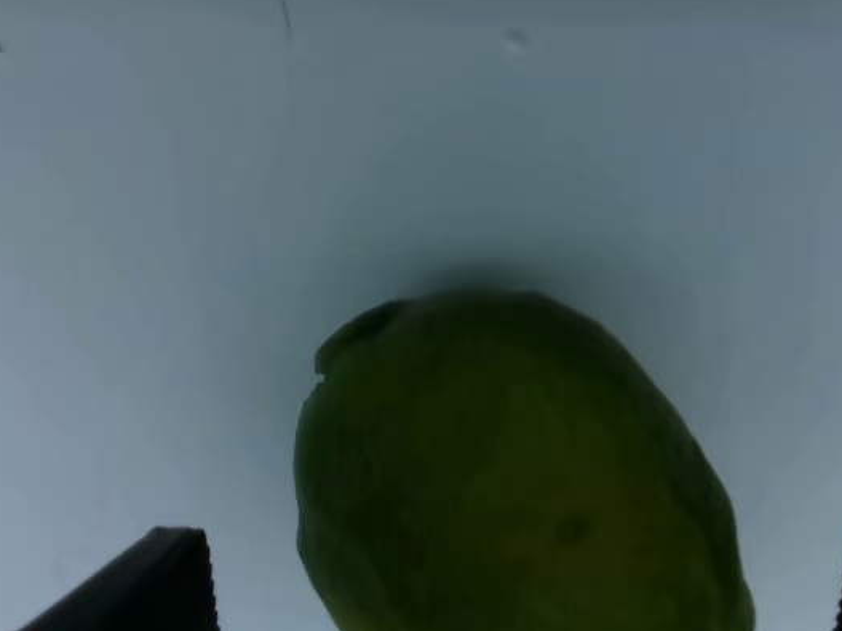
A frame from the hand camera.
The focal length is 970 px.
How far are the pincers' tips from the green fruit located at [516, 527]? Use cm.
0.9 cm
